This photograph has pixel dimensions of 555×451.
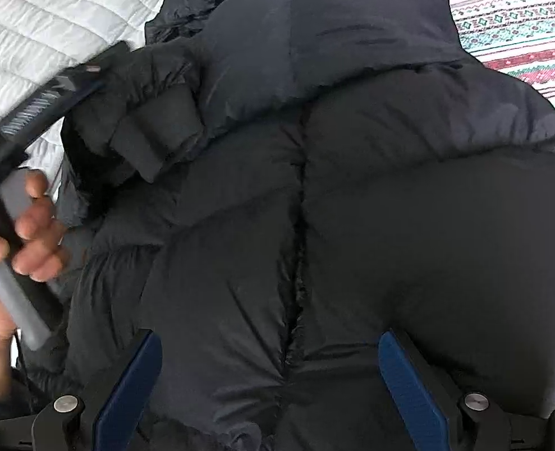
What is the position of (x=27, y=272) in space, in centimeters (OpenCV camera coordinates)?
(-14.9, 2.8, 16.7)

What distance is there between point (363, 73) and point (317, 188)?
0.248 feet

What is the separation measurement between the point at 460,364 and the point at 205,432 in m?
0.118

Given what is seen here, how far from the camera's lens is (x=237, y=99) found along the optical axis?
0.250m

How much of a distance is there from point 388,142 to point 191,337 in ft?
0.459

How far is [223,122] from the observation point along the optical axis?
10.18 inches

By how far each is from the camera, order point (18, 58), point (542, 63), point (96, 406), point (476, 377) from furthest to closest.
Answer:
point (18, 58) → point (542, 63) → point (476, 377) → point (96, 406)

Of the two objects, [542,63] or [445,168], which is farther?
[542,63]

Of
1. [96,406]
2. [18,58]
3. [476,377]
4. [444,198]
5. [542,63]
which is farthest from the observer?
[18,58]

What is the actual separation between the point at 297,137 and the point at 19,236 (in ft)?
0.618

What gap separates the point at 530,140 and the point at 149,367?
177 millimetres

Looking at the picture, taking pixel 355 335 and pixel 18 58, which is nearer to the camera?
pixel 355 335

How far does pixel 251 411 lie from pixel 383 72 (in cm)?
19.0

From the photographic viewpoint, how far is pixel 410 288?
0.408ft

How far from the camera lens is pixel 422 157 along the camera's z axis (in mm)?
152

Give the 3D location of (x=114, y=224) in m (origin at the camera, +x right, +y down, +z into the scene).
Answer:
(-0.132, -0.002, 0.260)

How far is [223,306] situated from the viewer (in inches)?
6.47

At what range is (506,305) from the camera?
0.320 ft

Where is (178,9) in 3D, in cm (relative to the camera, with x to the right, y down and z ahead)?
(-14.7, -32.9, 43.8)

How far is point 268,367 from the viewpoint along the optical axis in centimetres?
14.5

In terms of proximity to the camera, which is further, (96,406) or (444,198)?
(444,198)

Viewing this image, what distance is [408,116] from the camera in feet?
0.529

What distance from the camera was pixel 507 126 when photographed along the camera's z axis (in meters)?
0.129
